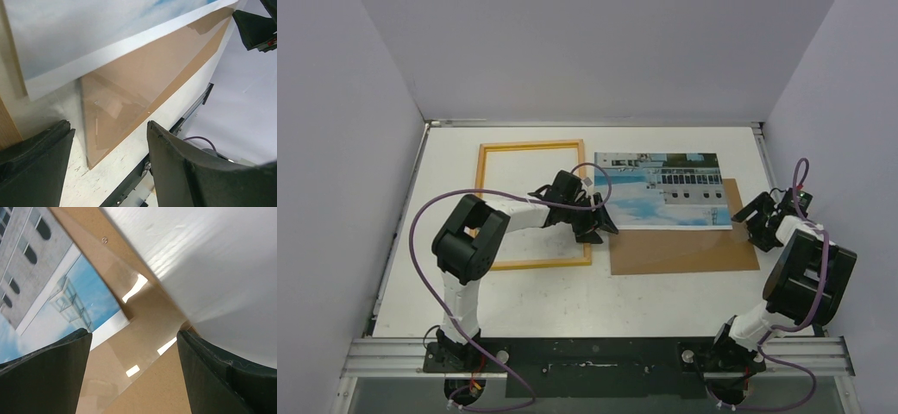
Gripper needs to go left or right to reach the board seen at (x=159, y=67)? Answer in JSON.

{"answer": "right"}

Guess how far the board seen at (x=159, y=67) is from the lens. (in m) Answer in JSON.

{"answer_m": 0.235}

